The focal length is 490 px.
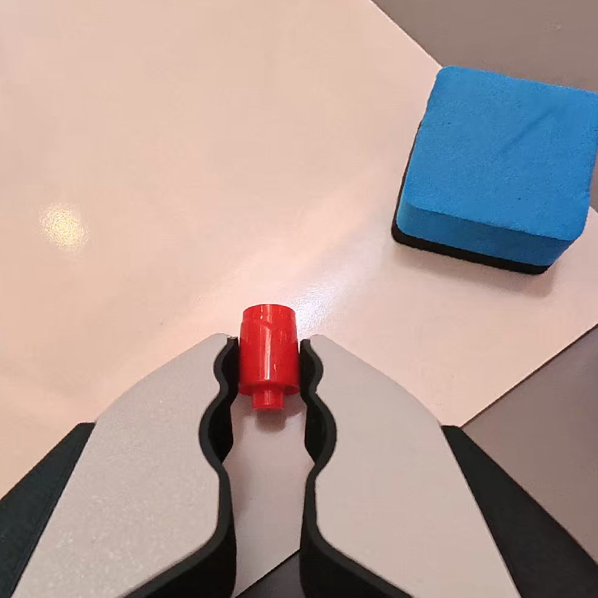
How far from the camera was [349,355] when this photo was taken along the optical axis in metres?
0.117

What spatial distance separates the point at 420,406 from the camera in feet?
0.325

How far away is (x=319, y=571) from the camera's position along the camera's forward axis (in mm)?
67

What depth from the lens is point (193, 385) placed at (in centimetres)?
10.2

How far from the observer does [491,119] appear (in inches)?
6.09

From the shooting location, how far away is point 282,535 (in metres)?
0.127

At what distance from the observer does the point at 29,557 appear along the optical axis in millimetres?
62

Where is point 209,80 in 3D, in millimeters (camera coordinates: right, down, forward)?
(-34, -76, 190)

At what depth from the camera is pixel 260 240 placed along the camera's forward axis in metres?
0.164

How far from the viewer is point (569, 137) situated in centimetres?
15.2
